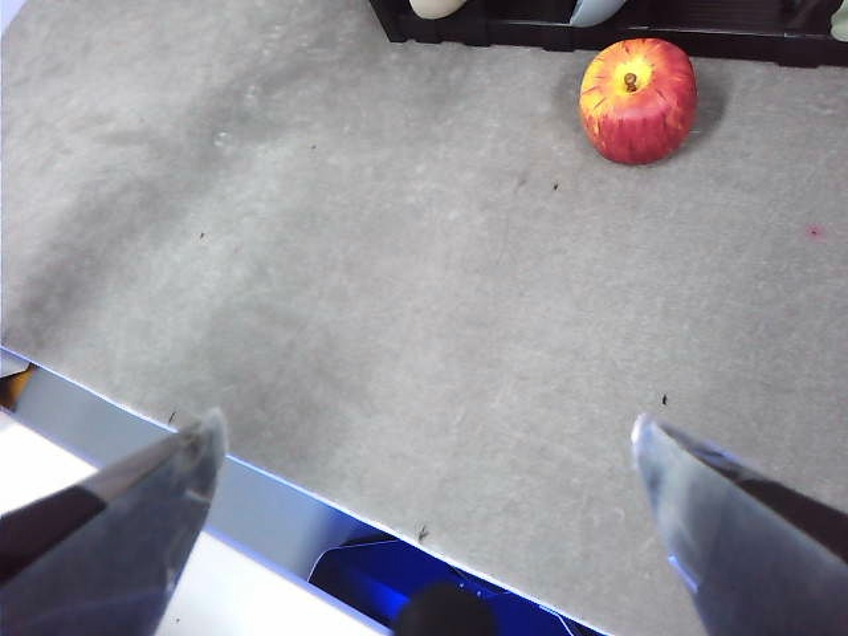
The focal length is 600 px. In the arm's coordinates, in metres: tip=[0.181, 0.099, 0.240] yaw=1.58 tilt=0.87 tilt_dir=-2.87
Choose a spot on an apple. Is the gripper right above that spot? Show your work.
Apple: pixel (636, 82)
Where the gripper would land: (551, 541)
Offset right in the image ≈ 0.077 m
Offset up in the image ≈ 0.249 m
Image right, in the arm's axes = (cos(yaw), sin(yaw)) = (cos(1.58), sin(1.58)) = (-0.009, 1.000)
Image up, in the arm's axes = (-sin(yaw), cos(yaw)) = (-1.000, -0.009)
Move = offset right · image right + offset up · image up = 0.077 · (-0.009, 1.000) + 0.249 · (-1.000, -0.009) = (-0.250, 0.075) m
New position = tip + move = (0.181, 0.099) + (-0.250, 0.075) = (-0.069, 0.174) m
Length of the move = √((-0.250)² + 0.075²) = 0.261 m
Lined up (within 0.02 m)? 0.261 ≥ 0.02, so no
